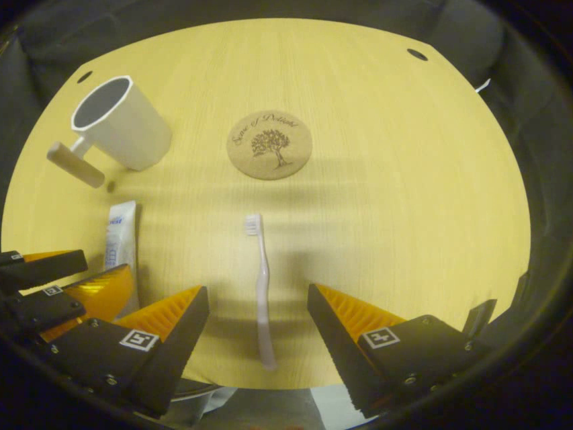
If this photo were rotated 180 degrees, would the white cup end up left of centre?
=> no
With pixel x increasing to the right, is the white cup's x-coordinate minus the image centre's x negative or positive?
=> negative
